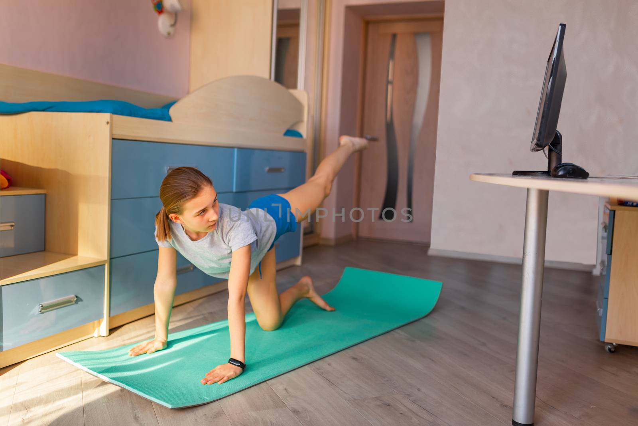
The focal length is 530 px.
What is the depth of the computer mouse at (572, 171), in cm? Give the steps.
Opposite edges: (550, 172), (589, 173)
Physical span ≈ 10.1 cm
Apparent span = √((589 − 550)² + (173 − 172)²) = 39 px
Distance from the camera = focal length × physical span / apparent span = 530 × 10.1 / 39 = 137.3 cm
